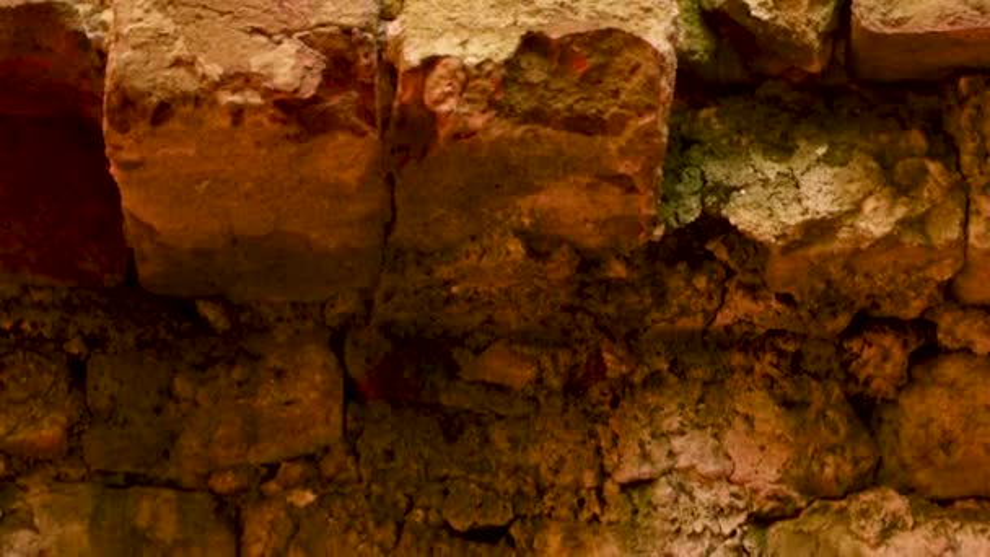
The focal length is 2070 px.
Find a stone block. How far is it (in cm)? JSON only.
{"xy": [826, 201], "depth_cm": 93.8}
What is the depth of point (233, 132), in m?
0.866
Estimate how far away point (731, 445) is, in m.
0.957
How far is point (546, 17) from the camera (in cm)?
88.7
